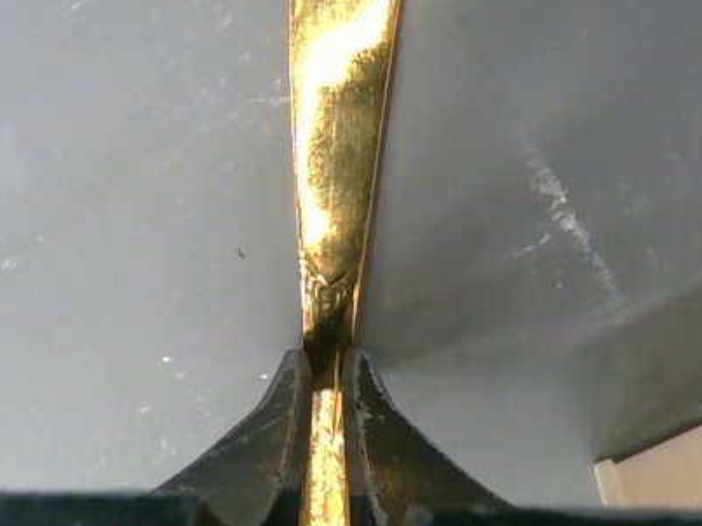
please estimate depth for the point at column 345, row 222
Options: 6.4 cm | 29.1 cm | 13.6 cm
13.6 cm

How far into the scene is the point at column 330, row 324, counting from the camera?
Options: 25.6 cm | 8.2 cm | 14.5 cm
14.5 cm

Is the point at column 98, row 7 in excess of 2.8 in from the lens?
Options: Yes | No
Yes

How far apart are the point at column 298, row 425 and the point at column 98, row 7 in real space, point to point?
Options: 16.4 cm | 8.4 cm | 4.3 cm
8.4 cm

